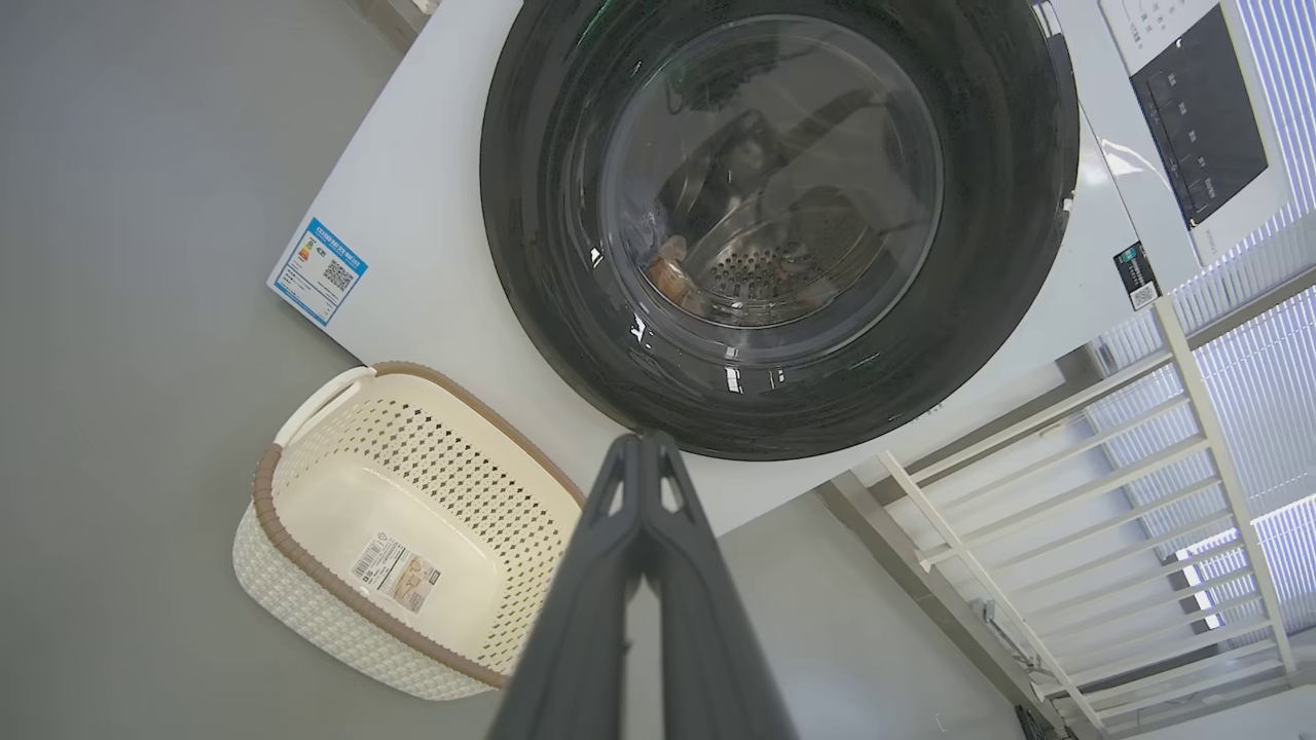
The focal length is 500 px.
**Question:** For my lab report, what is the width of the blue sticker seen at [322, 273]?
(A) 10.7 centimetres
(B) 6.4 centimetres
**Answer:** (B) 6.4 centimetres

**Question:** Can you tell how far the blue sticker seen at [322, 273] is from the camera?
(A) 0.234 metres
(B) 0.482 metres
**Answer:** (B) 0.482 metres

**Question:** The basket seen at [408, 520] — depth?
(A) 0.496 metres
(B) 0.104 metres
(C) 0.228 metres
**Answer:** (A) 0.496 metres

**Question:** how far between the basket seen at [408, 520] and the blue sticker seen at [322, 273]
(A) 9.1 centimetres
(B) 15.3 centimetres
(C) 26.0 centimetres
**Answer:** (C) 26.0 centimetres

